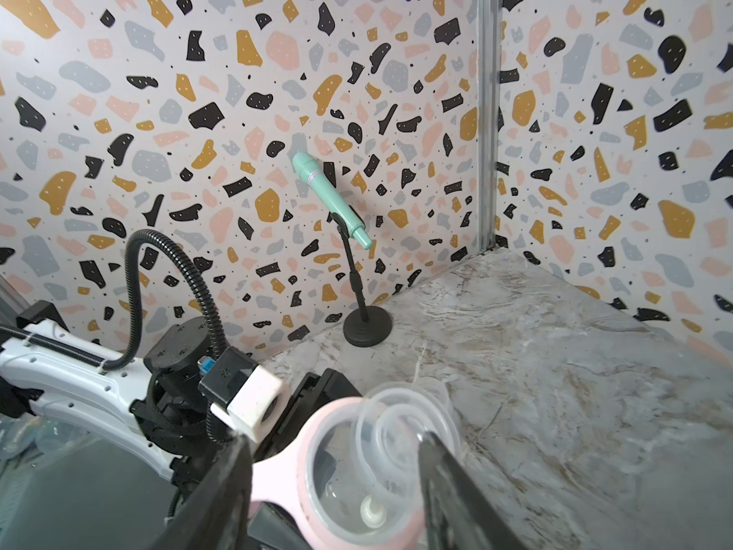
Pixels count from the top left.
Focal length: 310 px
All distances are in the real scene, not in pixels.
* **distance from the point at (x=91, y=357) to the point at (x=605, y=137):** 81.6cm
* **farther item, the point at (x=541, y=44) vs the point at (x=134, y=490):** The point at (x=541, y=44)
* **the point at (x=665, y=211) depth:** 54.0cm
